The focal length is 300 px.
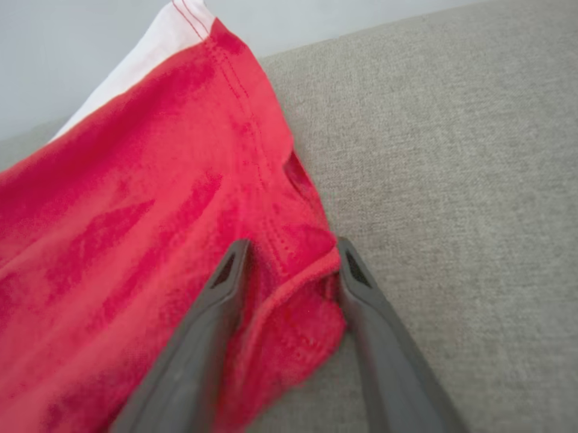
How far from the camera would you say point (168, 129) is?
0.515ft

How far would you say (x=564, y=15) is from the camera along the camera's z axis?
13.5 centimetres

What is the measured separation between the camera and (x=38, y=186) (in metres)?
0.153

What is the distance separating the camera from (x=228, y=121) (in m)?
0.149

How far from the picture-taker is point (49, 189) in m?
0.155

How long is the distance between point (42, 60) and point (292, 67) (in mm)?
372

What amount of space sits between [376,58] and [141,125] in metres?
0.128

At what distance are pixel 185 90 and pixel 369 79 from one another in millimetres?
94

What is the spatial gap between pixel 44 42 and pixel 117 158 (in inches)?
12.77

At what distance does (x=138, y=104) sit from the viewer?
155 millimetres

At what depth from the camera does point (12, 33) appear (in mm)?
344

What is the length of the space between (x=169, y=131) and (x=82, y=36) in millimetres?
301

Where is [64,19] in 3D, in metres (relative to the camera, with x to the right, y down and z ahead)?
(-0.243, -0.214, 0.331)

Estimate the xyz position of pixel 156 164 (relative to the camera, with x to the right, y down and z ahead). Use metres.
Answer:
(-0.067, -0.026, 0.154)

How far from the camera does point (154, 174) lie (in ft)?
0.499

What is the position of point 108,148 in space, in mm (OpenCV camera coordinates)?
(-92, -35, 156)

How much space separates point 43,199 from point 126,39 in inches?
10.67

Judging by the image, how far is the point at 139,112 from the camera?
0.156 m
